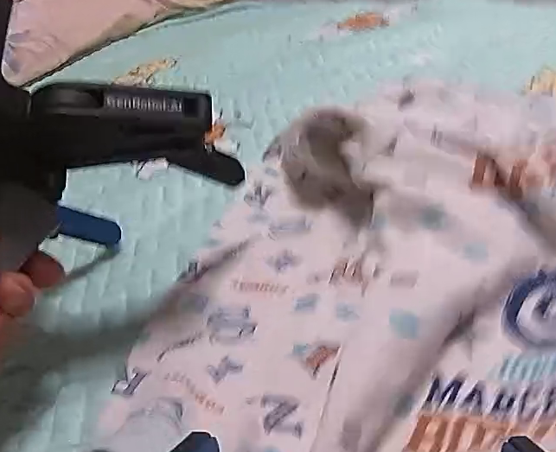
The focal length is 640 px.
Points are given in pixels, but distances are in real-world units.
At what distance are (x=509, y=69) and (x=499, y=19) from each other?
22.2 cm

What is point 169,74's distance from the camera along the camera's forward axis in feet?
2.793

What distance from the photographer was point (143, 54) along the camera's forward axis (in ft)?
3.326

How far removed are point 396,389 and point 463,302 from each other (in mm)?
52

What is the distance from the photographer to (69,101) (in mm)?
282

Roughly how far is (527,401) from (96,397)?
0.669ft

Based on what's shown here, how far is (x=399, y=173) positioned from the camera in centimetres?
34.5

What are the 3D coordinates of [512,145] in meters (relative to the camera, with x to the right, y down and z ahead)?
(0.133, -0.048, 0.353)

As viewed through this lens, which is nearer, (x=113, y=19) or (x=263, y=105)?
(x=263, y=105)

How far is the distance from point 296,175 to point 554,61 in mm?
340

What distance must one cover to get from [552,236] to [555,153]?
6.9cm

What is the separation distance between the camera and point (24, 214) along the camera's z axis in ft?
0.971

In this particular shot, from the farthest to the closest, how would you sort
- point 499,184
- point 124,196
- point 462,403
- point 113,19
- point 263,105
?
point 113,19, point 263,105, point 124,196, point 499,184, point 462,403

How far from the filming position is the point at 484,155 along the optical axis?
1.137 ft

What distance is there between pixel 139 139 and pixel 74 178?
31.3cm

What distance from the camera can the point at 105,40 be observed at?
114.1cm

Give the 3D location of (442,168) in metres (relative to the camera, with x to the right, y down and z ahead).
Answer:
(0.088, -0.032, 0.343)

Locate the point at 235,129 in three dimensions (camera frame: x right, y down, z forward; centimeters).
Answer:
(-4.0, -9.0, 59.4)

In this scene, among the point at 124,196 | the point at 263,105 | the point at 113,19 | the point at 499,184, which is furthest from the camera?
the point at 113,19

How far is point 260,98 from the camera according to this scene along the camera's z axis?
0.663 meters

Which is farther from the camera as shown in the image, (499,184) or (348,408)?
(499,184)

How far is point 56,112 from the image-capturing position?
278 millimetres

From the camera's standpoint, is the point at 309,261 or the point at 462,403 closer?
the point at 462,403
